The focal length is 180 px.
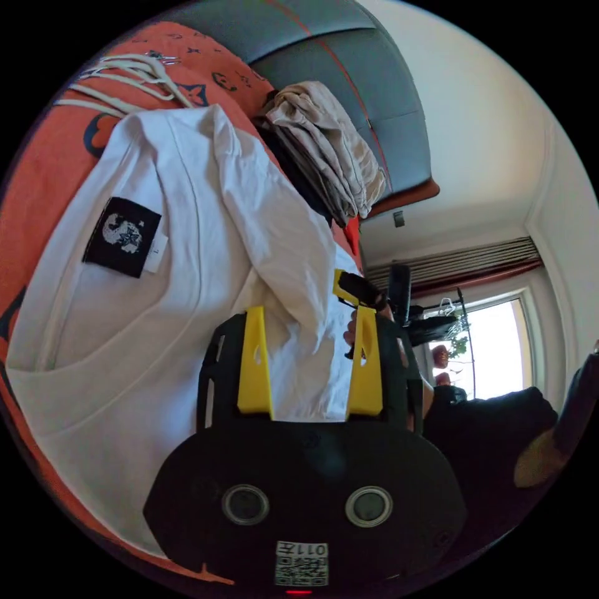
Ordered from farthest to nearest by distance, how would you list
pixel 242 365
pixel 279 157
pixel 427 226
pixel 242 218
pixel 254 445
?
pixel 427 226 → pixel 279 157 → pixel 242 218 → pixel 242 365 → pixel 254 445

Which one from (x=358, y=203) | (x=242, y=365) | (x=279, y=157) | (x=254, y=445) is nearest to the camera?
(x=254, y=445)

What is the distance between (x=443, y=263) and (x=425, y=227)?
40.3 cm

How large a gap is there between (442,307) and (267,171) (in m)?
1.386

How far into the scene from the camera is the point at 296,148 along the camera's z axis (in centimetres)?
25.3

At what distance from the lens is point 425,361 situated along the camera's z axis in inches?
53.83

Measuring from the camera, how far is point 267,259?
6.34 inches

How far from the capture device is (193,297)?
0.103 meters

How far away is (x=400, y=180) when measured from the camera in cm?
75.6

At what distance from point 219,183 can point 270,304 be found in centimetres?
13.0

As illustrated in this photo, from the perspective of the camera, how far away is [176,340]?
8.6cm

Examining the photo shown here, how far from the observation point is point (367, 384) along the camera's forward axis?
0.069 metres

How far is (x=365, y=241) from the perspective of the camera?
1.480 metres

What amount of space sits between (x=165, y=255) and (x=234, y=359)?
0.078 meters

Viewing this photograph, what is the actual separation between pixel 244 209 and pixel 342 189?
0.305m

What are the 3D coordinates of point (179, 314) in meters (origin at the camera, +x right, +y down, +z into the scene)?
(-0.077, 0.006, 0.092)

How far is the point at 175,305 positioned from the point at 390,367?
12.4cm

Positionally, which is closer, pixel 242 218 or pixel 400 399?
pixel 400 399

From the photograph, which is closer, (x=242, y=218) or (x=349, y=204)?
(x=242, y=218)

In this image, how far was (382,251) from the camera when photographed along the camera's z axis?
158.9 cm

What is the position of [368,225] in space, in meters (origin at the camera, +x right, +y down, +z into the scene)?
(0.539, -0.664, 1.325)

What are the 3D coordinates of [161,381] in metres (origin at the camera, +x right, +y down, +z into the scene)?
(-0.078, 0.042, 0.071)

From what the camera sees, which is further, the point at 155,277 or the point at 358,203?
the point at 358,203
